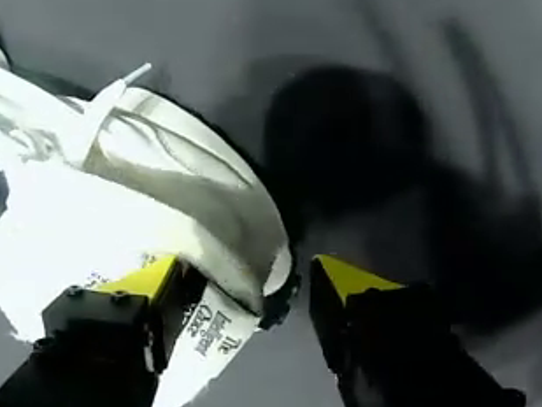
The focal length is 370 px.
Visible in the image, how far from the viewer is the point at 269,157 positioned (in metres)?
0.172

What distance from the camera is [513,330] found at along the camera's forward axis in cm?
17.9

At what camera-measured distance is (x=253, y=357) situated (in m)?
0.205

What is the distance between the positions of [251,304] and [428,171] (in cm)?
10.0

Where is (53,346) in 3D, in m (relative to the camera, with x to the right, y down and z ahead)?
(-0.046, 0.034, 0.068)

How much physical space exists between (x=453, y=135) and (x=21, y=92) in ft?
0.638

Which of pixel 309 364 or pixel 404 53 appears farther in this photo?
pixel 309 364

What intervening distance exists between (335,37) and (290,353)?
6.59 inches

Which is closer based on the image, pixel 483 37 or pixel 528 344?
pixel 483 37

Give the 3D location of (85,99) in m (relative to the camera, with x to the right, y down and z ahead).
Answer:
(-0.101, -0.053, 0.178)

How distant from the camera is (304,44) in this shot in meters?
0.155

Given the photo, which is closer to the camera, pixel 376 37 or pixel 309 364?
pixel 376 37

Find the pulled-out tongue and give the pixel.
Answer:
(213, 335)

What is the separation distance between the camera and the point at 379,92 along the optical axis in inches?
6.15

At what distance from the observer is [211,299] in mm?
123

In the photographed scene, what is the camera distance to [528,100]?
5.73 inches

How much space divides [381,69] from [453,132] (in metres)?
0.045

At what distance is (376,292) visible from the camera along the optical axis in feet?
0.326
